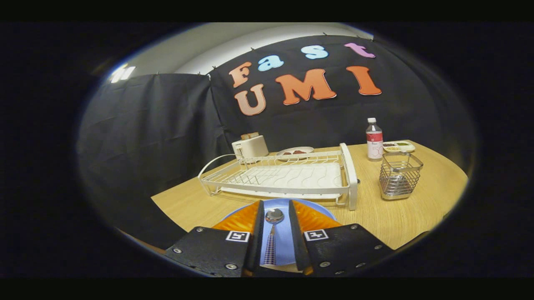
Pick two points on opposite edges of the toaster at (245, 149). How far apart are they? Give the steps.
Actual size ≈ 18.8 cm
Edge pixels: (234, 152), (266, 144)
Size in pixels = sqrt((266 - 234)^2 + (152 - 144)^2) = 33 px
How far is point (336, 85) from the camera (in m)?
0.685
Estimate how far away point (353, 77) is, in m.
0.605
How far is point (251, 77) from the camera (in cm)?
94.5
